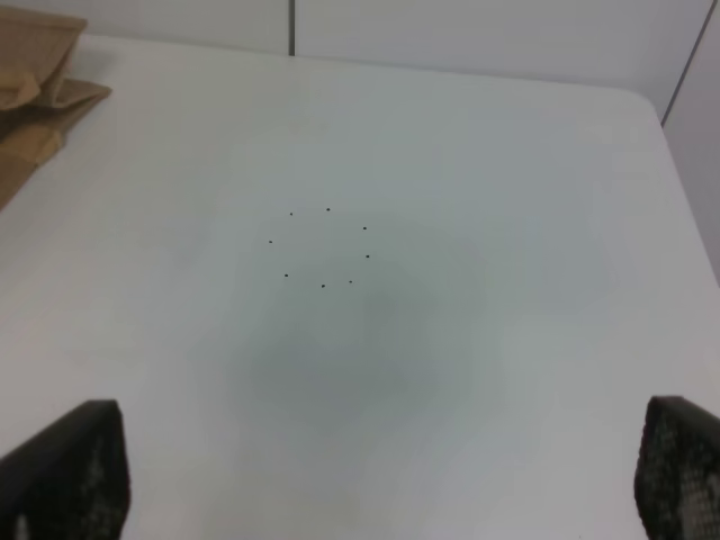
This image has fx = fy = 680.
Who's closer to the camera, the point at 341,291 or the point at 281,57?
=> point at 341,291
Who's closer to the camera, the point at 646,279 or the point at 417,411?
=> point at 417,411
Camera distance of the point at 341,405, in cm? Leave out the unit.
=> 44.1
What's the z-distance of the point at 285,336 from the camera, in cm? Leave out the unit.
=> 47.5
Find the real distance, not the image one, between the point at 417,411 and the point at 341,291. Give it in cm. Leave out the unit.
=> 11.1
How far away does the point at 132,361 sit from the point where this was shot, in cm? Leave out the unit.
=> 45.4
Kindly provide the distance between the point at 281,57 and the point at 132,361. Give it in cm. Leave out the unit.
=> 39.9
